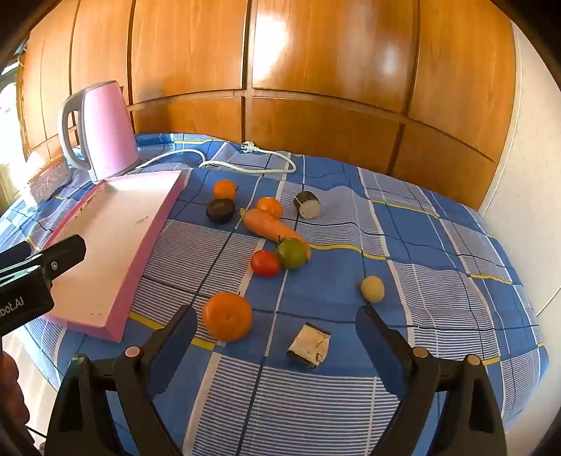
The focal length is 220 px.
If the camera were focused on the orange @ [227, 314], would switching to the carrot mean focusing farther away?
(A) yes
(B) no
A
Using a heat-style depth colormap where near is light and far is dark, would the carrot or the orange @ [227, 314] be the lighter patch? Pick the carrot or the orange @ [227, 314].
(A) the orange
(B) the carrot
A
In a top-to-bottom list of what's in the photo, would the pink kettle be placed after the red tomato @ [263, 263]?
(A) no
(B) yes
A
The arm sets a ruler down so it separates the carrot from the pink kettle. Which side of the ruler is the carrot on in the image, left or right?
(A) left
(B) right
B
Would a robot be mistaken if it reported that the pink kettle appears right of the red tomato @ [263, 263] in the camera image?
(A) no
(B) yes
B
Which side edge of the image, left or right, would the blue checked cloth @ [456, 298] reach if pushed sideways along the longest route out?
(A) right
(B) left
B
